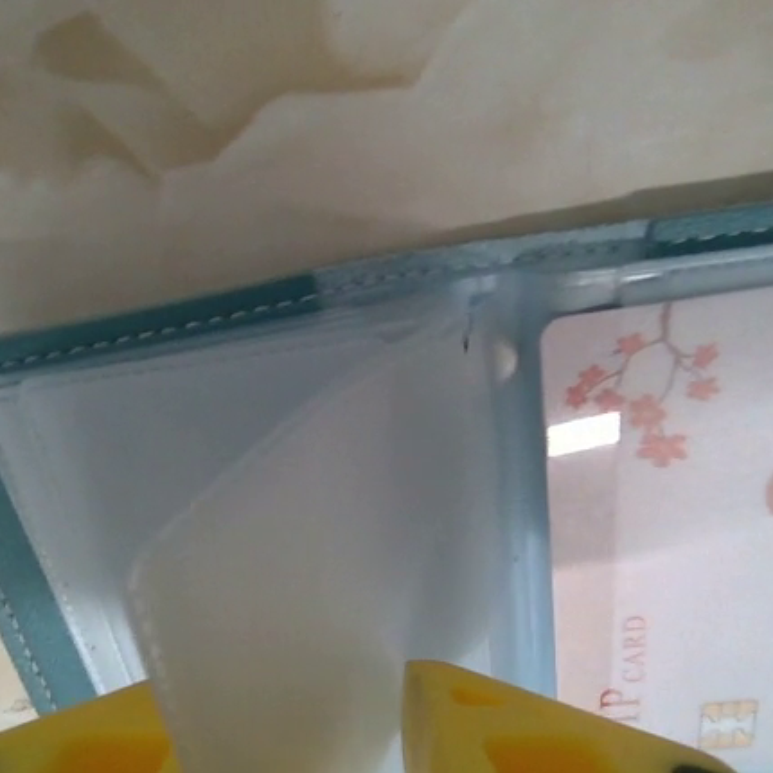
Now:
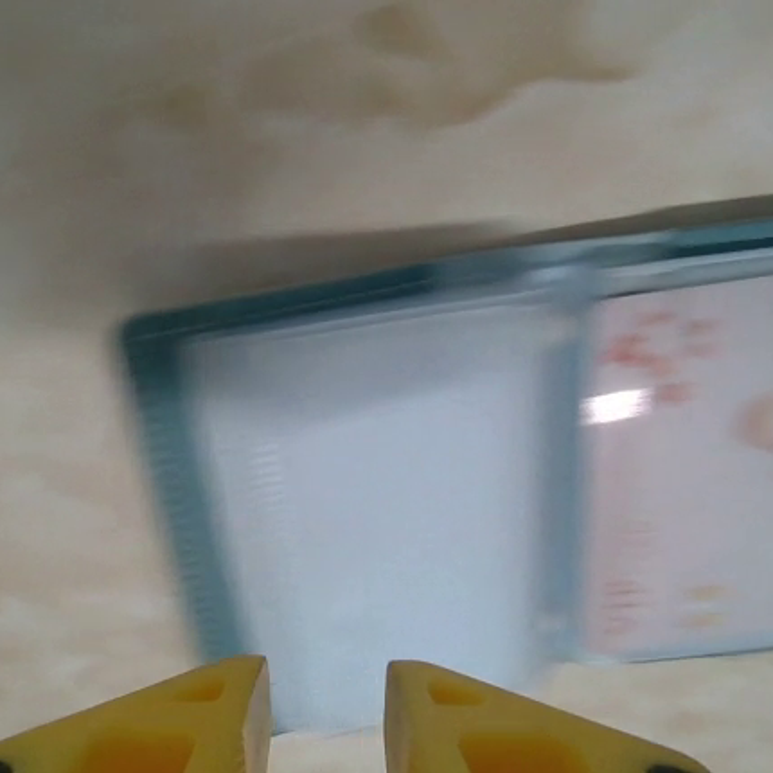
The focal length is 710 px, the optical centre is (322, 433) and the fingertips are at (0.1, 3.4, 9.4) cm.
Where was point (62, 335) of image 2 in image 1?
out of view
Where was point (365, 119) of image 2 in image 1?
[76, 167]
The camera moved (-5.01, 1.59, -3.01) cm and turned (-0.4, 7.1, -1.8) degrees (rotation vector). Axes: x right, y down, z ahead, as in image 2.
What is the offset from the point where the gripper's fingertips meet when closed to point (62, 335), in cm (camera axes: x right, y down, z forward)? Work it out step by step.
Same point in image 1: out of view, so can't triangulate
Depth ≈ 13.6 cm
Right of the camera = (x - centre x) × depth / focal length = (62 - 322) × 13.6 / 710 = -5.0 cm
Down from the camera = (y - centre y) × depth / focal length = (335 - 433) × 13.6 / 710 = -1.9 cm
Offset = (right, down, depth) - fingertips = (-5.0, -1.9, 13.6) - (0.1, 3.4, 9.4) = (-5.1, -5.3, 4.2) cm
Between the fingers? no
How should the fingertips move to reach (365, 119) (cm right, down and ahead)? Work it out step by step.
Same point in image 1: (76, 167)
Lens distortion: small
Corrected for the turn = (76, 167) rotated by (0.4, -7.1, 1.8) degrees = (-19, 138)
Shift in x = -19 - 365 = -384 px
Pixels from centre = -19 - 322 = -341 px
Depth = (focal length × move right - pixels from centre × move ahead) / shift = (710 × (-5.01) - (-341) × (-3.01)) / (-384) = (-3557.1 - 1026.41) / (-384) = -4583.51 / (-384) = 11.9 cm
Right of the camera = (x - centre x) × depth / focal length = (365 - 322) × 11.9 / 710 = 0.7 cm
Down from the camera = (y - centre y) × depth / focal length = (119 - 433) × 11.9 / 710 = -5.3 cm
Offset = (right, down, depth) - fingertips = (0.7, -5.3, 11.9) - (0.1, 3.4, 9.4) = (0.6, -8.7, 2.5) cm
Between the fingers? no
